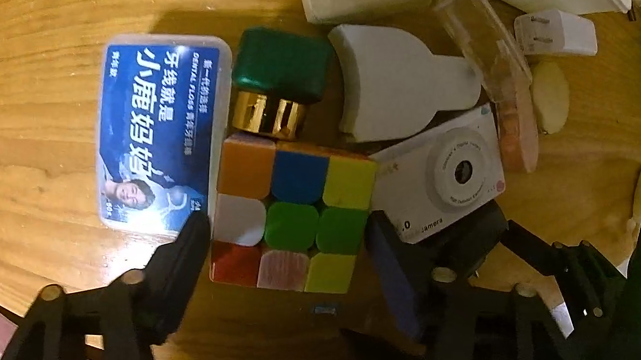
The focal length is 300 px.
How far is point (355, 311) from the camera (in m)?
0.157
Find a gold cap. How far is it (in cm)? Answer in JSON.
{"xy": [264, 115], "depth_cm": 11.4}
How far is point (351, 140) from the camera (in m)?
0.137
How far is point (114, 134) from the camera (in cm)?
10.5
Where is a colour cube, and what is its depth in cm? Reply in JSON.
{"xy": [294, 203], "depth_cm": 10.4}
